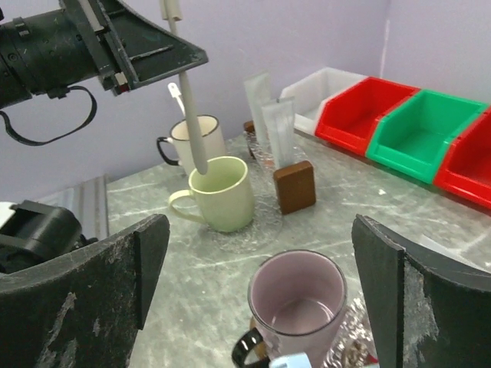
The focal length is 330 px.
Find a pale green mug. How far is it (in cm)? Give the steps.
Pixel: (233, 203)
Edges: (172, 194), (253, 194)
Size in pixels = 253 - 172 = 81 px
True size: about 11.8 cm
Distance = focal length * true size / size in pixels = 330 * 11.8 / 81 = 48.1 cm
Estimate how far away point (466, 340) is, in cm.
6.3
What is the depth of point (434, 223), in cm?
47.5
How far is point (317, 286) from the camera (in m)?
0.353
